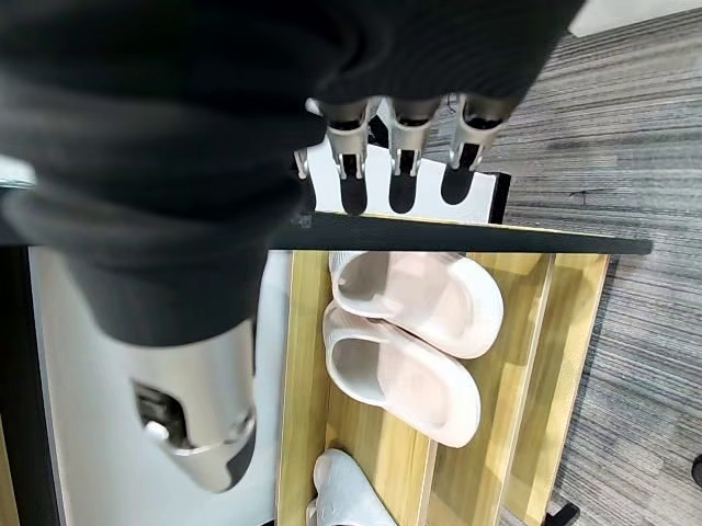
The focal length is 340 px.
[request] How much more distant than the spot at pixel 677,67 is the spot at pixel 603,426? Give it in inches.
[reply] 4.4 inches.
[request] Distance of the spot at pixel 677,67 relative to the spot at pixel 496,386? Give it in inches.
[reply] 22.3 inches.
[request] Give me the range from the camera to the spot at pixel 541,163. Give it in inches.
[reply] 27.4 inches.
